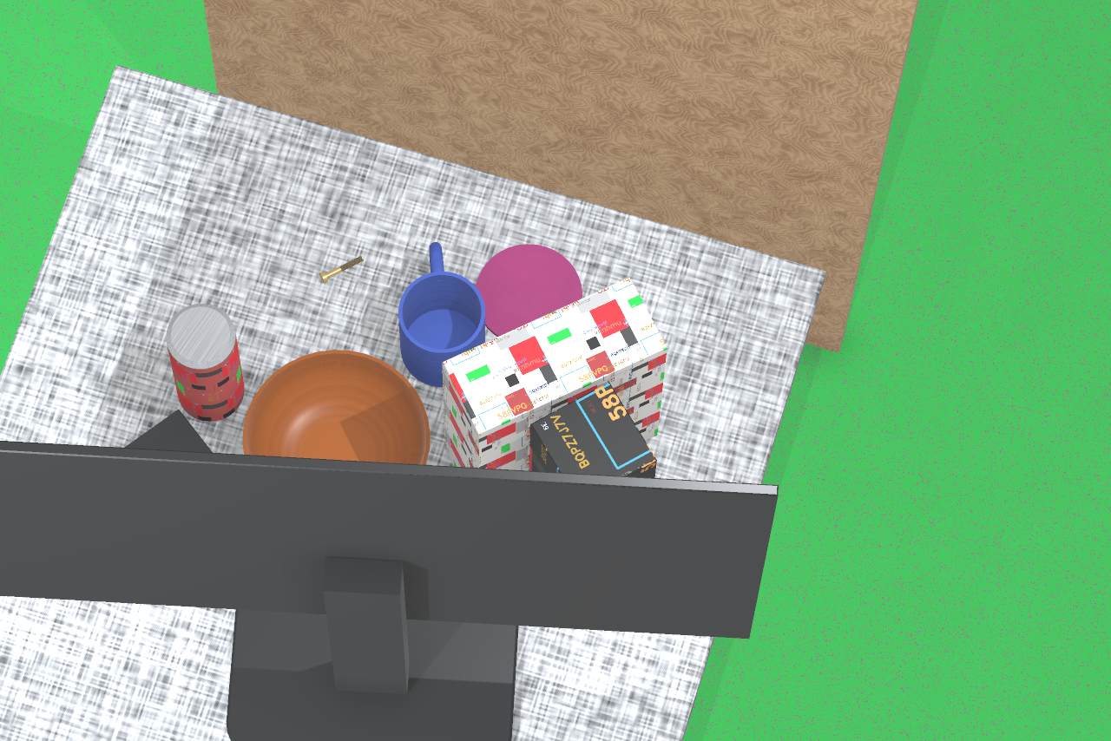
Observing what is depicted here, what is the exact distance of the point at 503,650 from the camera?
3.381 meters

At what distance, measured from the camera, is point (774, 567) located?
4.156 m

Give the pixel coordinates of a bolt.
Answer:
[339, 269]

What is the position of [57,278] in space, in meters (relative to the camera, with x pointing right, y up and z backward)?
(-0.397, 0.074, -3.488)

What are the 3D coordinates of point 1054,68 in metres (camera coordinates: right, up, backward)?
(0.494, 0.299, -4.331)

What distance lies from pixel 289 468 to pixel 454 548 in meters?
0.196

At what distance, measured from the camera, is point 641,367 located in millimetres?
3271

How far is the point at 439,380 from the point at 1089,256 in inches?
40.54

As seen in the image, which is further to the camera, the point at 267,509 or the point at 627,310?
the point at 627,310

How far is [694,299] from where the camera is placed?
3490 millimetres

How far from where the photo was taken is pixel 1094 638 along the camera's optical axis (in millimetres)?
4137

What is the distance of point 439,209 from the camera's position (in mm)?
3512

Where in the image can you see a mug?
(438, 320)

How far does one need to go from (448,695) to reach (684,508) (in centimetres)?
46.0

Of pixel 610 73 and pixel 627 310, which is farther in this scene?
pixel 610 73

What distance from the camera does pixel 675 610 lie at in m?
3.205

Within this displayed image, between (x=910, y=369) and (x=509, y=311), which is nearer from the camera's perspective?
(x=509, y=311)

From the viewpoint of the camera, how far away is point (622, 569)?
311.5cm

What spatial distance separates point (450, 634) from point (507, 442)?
0.186 m
